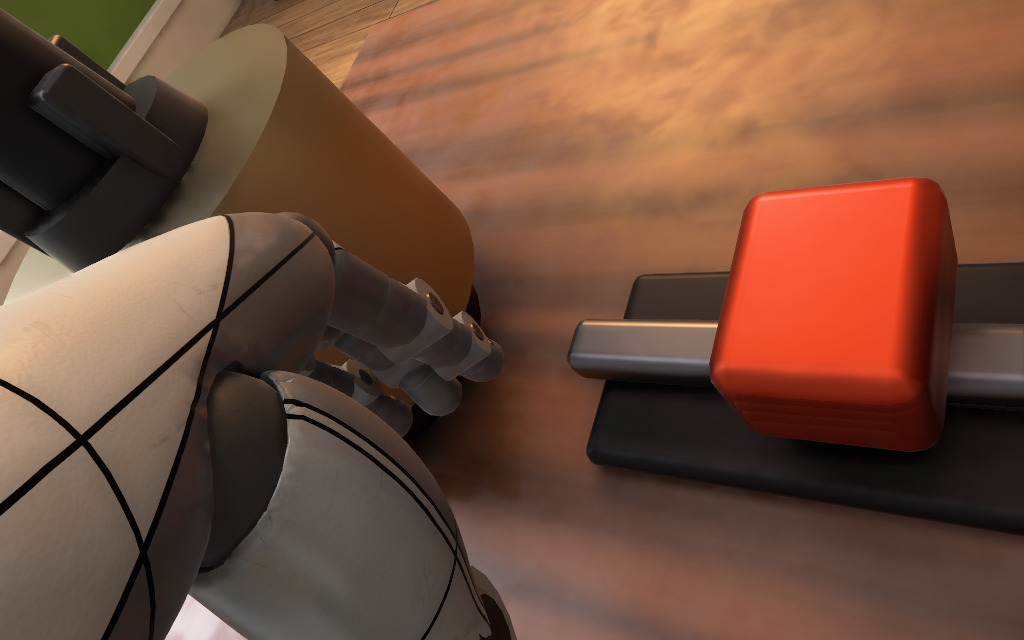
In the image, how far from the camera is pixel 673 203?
0.335 metres

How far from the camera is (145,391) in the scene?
0.071 m

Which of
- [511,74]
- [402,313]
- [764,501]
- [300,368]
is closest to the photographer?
[300,368]

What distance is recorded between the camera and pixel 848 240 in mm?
191

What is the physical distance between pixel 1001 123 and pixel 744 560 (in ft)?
0.629

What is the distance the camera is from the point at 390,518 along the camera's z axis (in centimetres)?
8.9

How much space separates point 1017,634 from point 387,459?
0.195 m

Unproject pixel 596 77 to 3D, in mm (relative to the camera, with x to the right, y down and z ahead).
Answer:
(51, -147, 420)

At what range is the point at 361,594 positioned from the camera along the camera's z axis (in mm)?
87

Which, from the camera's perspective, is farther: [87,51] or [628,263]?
[87,51]

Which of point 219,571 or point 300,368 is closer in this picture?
point 219,571

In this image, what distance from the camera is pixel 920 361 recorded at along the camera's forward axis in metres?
0.168

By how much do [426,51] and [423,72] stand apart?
28 millimetres

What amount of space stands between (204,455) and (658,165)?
31.4 centimetres

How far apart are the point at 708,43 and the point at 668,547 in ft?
0.888

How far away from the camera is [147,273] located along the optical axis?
0.088 metres

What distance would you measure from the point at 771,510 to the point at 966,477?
0.060m

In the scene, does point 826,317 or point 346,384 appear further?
point 346,384

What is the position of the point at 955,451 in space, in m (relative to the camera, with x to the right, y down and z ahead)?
(0.133, 0.039, 0.208)

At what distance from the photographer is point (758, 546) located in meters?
0.237

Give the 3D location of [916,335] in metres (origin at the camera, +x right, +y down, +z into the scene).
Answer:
(0.100, 0.004, 0.170)

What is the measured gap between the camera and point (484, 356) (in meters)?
0.207

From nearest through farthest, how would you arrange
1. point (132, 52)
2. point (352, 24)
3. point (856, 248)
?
point (856, 248) < point (352, 24) < point (132, 52)
